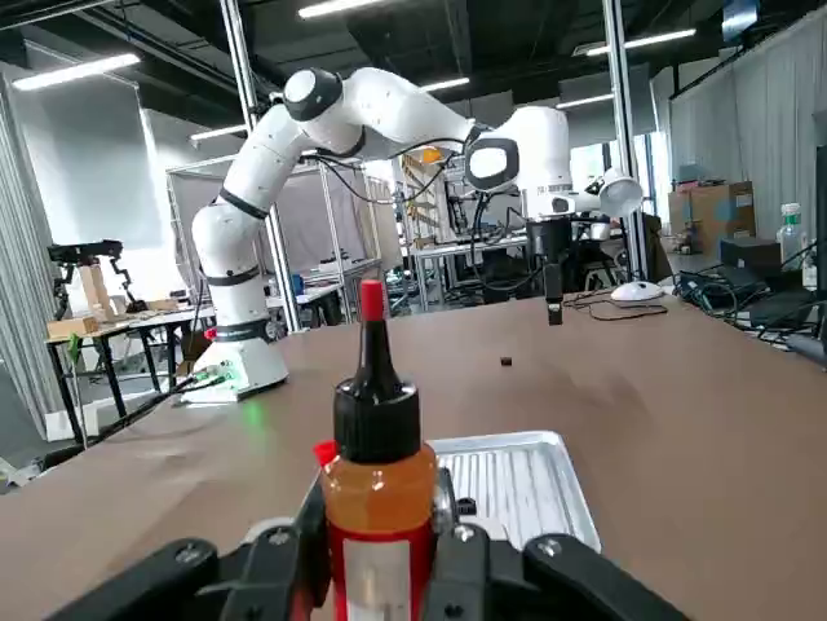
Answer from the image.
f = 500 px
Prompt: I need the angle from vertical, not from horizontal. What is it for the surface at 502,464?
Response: 89°

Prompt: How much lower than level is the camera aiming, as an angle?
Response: 10°

